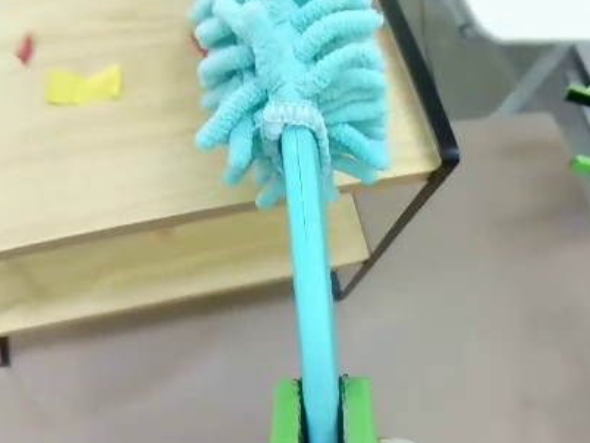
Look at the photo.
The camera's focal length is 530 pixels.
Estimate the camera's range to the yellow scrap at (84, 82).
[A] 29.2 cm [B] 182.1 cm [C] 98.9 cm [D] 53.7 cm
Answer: A
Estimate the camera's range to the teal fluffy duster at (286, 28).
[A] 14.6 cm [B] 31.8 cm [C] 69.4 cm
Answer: A
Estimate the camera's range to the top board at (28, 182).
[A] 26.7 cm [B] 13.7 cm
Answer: A
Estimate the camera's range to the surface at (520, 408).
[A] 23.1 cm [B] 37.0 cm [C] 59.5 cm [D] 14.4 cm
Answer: C
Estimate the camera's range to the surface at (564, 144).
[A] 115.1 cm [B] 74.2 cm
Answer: B
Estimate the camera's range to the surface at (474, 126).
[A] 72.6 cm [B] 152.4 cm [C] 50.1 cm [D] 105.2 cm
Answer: A
